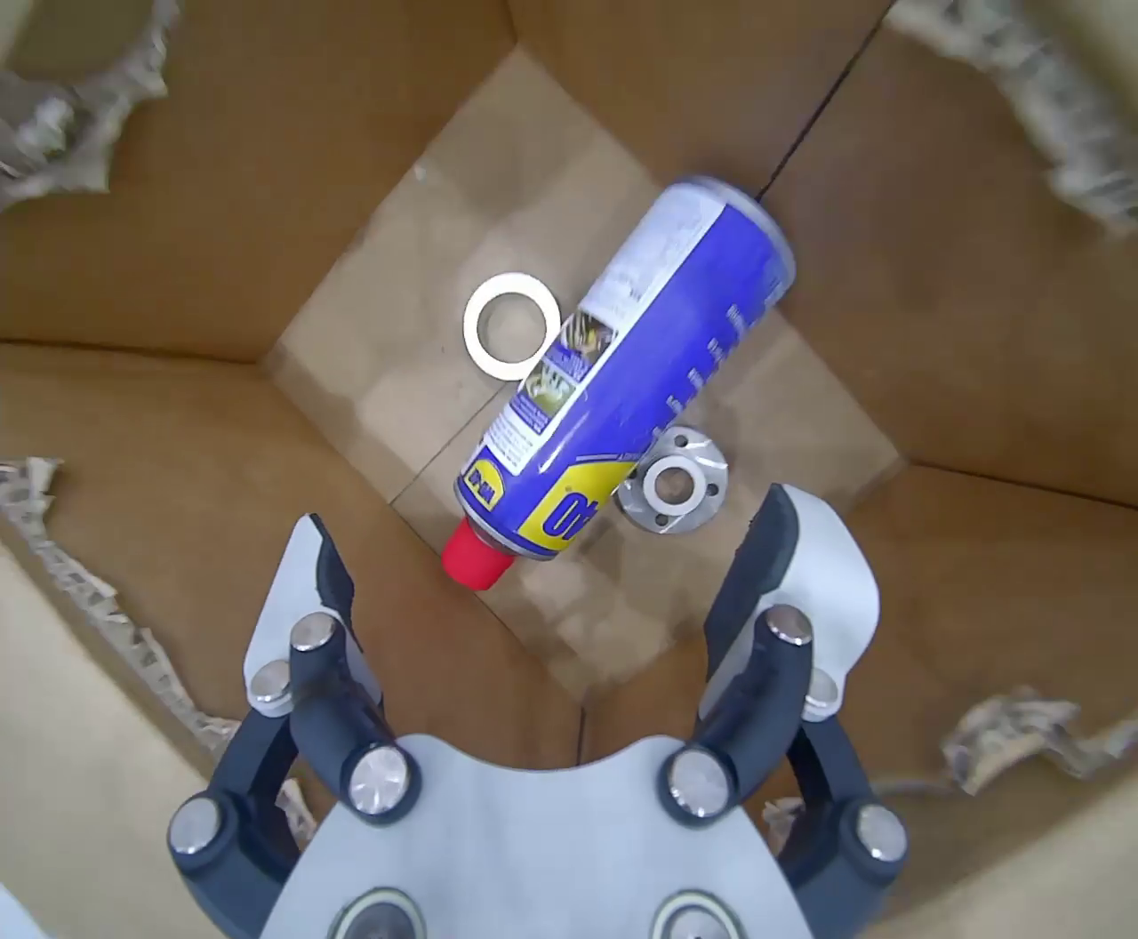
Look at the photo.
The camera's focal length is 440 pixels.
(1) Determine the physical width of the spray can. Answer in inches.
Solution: 2.2
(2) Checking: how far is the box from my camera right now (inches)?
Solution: 5.9
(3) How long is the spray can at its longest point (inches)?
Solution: 6.1
